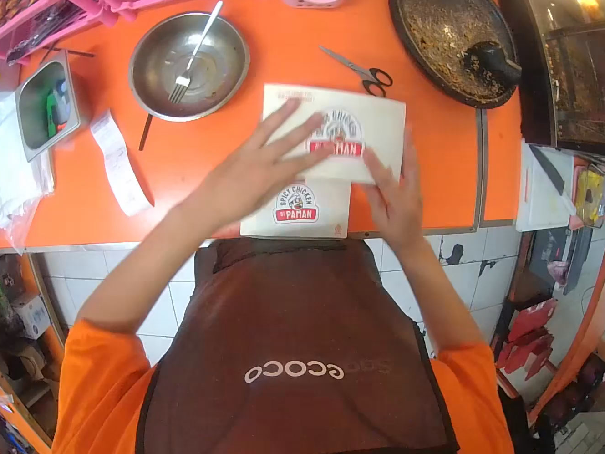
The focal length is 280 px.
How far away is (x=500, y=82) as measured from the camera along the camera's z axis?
1.586 ft

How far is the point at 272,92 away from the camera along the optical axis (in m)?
0.30

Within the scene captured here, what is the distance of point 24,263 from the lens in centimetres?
116.5

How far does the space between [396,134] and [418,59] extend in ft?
0.82

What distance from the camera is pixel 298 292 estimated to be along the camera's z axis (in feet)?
1.00

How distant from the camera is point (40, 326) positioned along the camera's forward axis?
115.5 cm

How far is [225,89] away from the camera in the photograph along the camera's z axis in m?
0.45

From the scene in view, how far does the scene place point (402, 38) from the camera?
432 millimetres

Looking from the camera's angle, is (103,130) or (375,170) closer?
(375,170)

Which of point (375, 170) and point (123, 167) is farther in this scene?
point (123, 167)

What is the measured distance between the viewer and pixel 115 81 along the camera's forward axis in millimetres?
413

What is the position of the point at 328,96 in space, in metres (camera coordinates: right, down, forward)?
(0.035, -0.157, 0.312)

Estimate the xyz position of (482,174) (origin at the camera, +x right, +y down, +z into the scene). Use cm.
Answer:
(44.4, -12.8, 57.4)

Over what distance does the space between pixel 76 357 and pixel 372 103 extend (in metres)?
0.47

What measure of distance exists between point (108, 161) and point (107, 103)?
0.407 ft

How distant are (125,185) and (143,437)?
0.44 metres

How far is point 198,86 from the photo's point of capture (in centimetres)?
44.5

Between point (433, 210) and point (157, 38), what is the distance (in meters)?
0.65

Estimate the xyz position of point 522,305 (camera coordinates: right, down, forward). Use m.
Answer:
(2.158, 0.725, 2.005)

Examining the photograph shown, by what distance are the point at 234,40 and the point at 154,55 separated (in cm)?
14.9
